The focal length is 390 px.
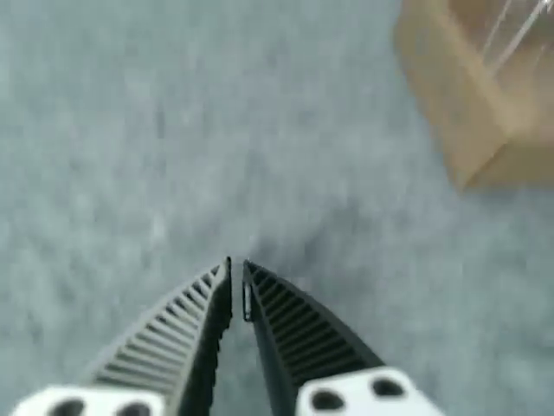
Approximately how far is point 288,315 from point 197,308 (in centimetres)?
2.4

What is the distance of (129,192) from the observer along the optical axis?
0.664ft

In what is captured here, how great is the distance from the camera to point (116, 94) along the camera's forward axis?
0.236 metres

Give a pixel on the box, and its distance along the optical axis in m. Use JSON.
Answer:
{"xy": [467, 112], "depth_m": 0.209}

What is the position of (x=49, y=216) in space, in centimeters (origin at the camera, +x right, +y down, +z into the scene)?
(-11.1, 0.2, 19.2)

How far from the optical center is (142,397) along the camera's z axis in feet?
0.232

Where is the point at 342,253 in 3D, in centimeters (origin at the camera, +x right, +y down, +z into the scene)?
(3.3, 2.1, 19.2)

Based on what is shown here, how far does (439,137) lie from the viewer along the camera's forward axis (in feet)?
0.763

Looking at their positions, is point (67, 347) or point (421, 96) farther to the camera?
point (421, 96)

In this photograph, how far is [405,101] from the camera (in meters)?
0.250

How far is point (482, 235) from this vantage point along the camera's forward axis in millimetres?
202

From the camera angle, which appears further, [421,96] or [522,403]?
[421,96]

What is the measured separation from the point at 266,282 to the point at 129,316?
0.272 feet

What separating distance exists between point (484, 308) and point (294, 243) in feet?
0.306

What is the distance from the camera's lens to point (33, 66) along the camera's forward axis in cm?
24.4

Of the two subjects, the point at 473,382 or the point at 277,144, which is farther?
the point at 277,144

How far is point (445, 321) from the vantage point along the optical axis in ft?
0.588

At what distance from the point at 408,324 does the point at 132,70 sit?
217 millimetres
